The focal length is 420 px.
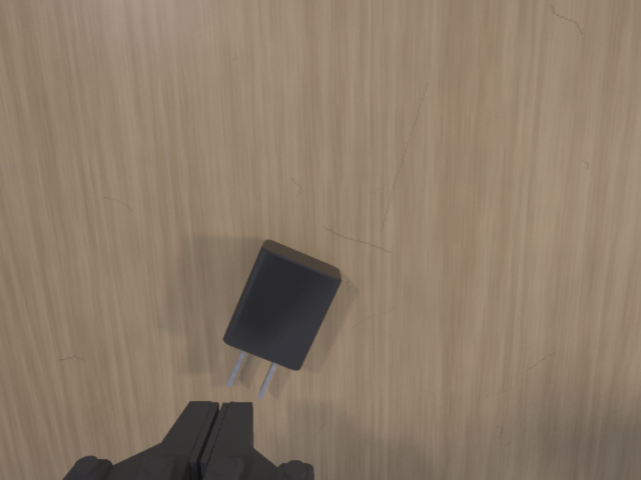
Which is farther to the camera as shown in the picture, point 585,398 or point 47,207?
point 585,398

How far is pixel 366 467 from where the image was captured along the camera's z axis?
0.599 ft

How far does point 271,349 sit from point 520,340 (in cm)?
10.0

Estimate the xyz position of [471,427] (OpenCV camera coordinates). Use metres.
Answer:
(0.064, 0.079, 0.179)

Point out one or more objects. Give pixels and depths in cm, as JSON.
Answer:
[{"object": "charger", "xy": [281, 308], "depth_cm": 14.9}]

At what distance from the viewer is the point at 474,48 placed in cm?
14.7

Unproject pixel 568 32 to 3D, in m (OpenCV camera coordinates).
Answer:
(0.085, -0.072, 0.146)

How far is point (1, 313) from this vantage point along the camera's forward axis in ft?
0.542

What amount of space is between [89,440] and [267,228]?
11.9 cm

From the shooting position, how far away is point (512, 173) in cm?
15.6

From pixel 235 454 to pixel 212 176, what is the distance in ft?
0.311

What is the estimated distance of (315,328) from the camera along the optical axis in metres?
0.151

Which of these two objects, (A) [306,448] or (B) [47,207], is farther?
(A) [306,448]

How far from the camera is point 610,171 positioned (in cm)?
15.6

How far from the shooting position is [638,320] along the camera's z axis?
0.169 meters

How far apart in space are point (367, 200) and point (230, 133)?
5.5cm

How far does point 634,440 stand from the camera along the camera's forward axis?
181 millimetres

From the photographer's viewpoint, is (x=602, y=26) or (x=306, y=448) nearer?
(x=602, y=26)
